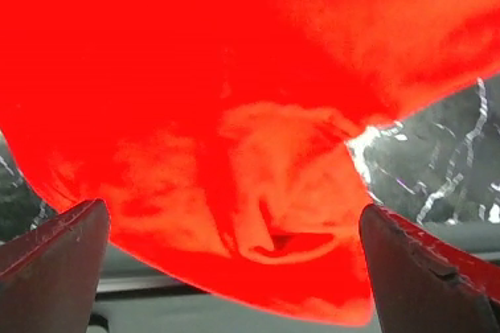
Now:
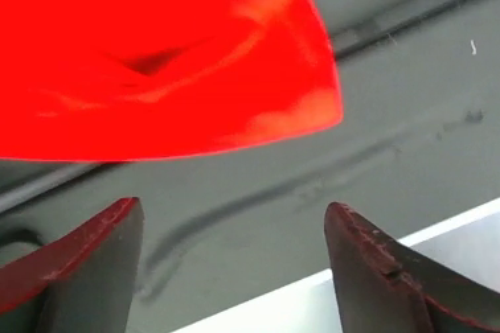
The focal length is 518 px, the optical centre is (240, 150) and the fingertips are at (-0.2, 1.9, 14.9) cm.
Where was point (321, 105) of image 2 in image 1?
[354, 308]
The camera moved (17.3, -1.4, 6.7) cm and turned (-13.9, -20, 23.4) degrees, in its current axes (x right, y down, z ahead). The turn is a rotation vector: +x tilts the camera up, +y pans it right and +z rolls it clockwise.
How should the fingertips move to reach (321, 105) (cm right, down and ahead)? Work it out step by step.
In image 1: (354, 308)
Lens distortion: small
Without the rotation = (354, 308) rotated by (13.9, 20, -23.4) degrees = (594, 90)
Disparity in x = 594 − 321 = 273 px
Pixels from centre = 594 − 240 = 354 px
Depth = (focal length × move right − pixels from centre × move ahead) ÷ disparity = (518 × 17.3 − 354 × 6.7) ÷ 273 = (8961.4 − 2371.8) ÷ 273 = 6589.6 ÷ 273 = 24.1 cm
Right of the camera = (x − centre x) × depth ÷ focal length = (321 − 240) × 24.1 ÷ 518 = 3.8 cm
Down from the camera = (y − centre y) × depth ÷ focal length = (105 − 150) × 24.1 ÷ 518 = -2.1 cm
Offset = (right, down, depth) − fingertips = (3.8, -2.1, 24.1) − (-0.2, 1.9, 14.9) = (4.0, -4.0, 9.2) cm
Between the fingers? no
